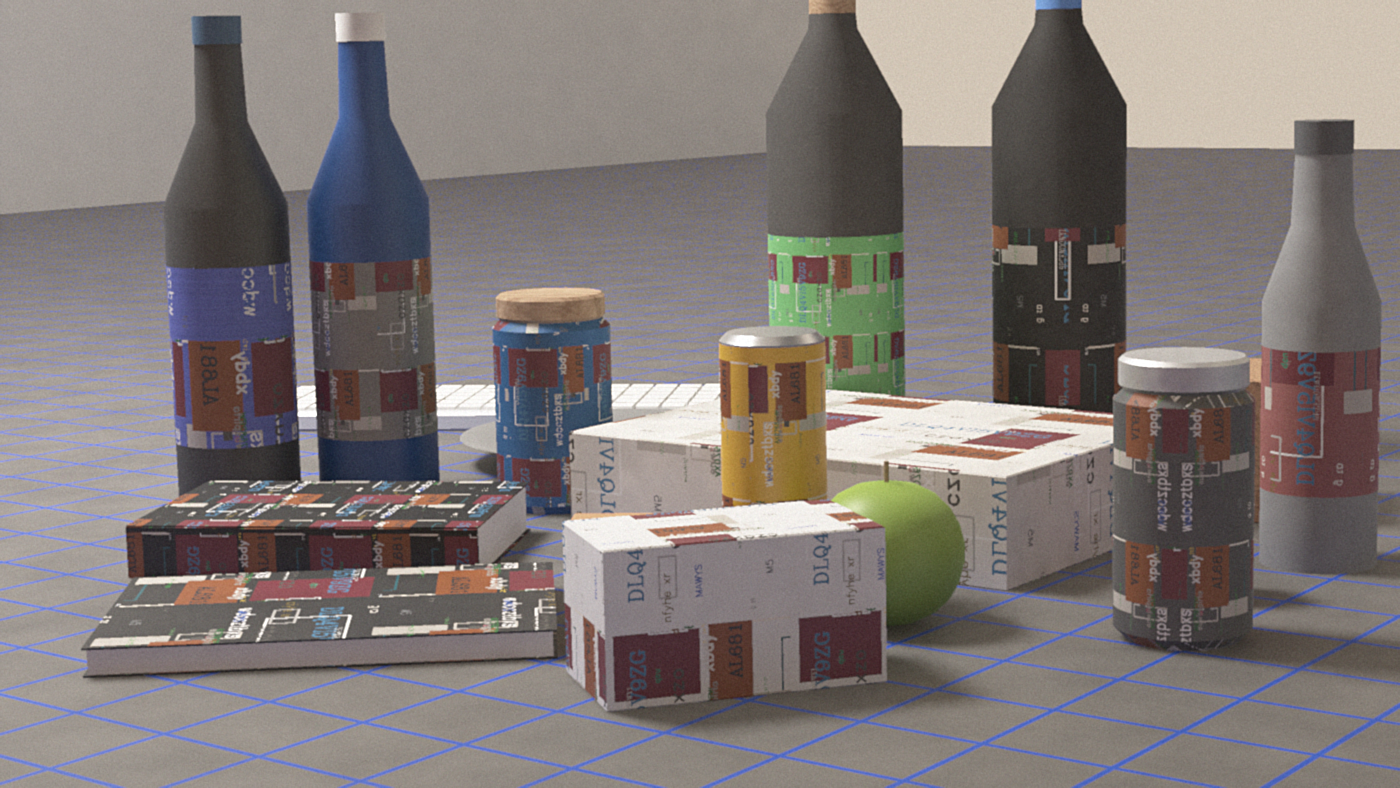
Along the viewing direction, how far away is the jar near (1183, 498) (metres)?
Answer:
1.05
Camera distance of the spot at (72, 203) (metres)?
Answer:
4.55
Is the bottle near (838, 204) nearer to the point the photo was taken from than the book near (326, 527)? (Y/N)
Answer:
N
